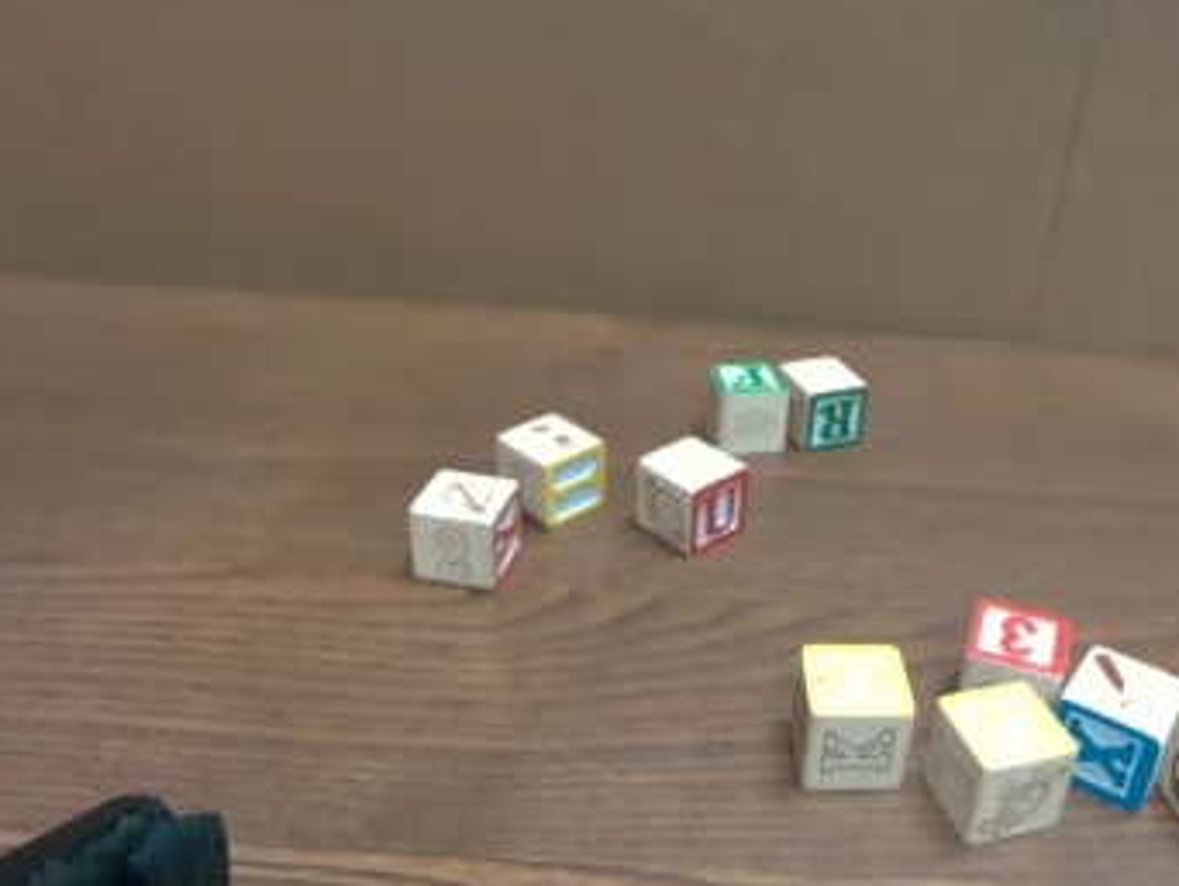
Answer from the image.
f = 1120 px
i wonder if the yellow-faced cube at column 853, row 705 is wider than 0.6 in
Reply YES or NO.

YES.

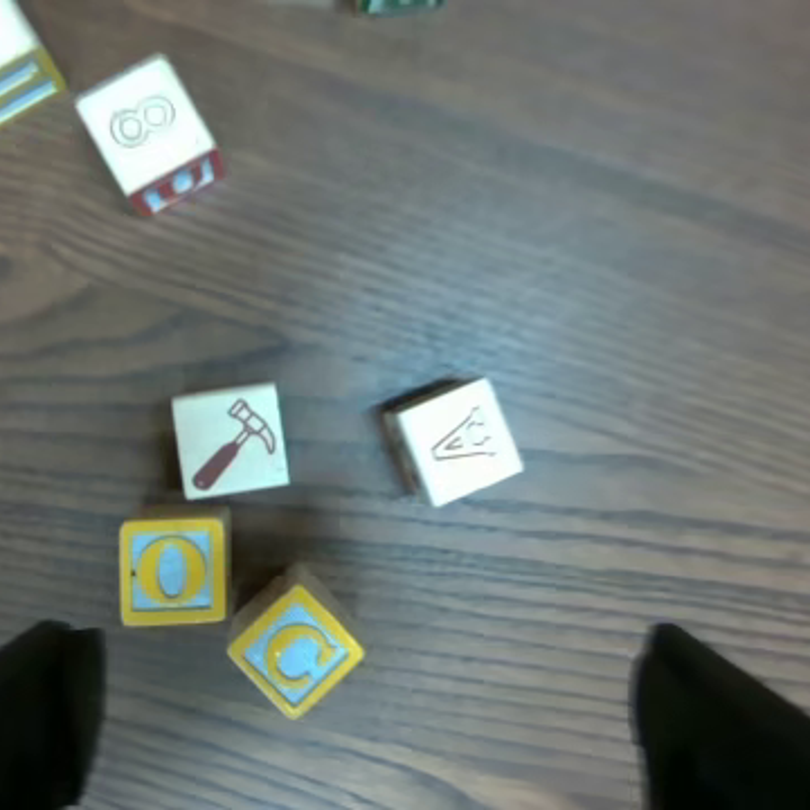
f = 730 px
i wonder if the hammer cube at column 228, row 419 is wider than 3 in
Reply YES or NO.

NO.

